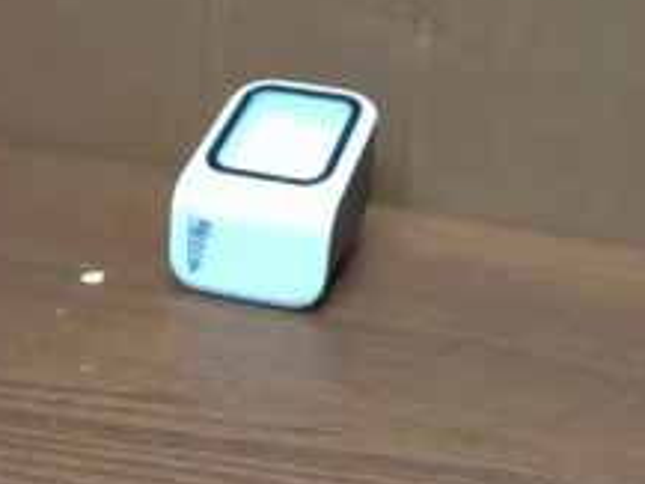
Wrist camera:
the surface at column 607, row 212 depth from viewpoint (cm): 62.0
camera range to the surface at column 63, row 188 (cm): 67.0
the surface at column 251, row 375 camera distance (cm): 46.9
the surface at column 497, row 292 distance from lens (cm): 55.5
